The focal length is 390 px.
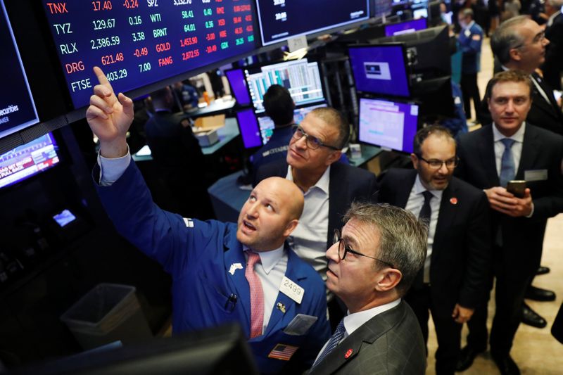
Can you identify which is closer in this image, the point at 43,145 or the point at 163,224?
the point at 163,224

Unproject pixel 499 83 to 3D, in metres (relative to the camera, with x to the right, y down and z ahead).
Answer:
(1.24, -0.59, 2.24)

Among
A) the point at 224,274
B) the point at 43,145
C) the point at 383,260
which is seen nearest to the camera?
the point at 383,260

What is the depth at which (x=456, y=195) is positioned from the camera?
2.04m

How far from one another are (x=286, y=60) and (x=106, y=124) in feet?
7.51

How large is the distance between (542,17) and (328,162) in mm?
8163

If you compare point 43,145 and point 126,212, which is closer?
point 126,212

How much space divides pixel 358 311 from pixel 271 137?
1.83 metres

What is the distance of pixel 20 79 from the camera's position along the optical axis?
4.30ft

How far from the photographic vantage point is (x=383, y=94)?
10.4 ft

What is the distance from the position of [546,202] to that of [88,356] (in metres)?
2.47

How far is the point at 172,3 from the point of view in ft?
5.96

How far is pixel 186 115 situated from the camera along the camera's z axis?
174 inches

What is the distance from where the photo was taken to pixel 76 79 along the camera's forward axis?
1456 mm

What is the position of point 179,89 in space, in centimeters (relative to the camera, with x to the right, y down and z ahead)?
(-139, -134, 534)

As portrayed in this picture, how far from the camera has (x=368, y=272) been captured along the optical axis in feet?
4.56

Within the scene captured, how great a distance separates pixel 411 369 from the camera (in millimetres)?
1239

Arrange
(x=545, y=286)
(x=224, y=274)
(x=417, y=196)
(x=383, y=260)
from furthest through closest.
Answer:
(x=545, y=286), (x=417, y=196), (x=224, y=274), (x=383, y=260)

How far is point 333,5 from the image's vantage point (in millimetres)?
2863

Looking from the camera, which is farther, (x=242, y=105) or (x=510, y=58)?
(x=242, y=105)

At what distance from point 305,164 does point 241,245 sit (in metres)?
0.66

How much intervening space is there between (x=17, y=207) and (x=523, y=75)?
3.35 meters

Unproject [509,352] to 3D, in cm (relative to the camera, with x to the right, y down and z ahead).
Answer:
(155, 112, 267)
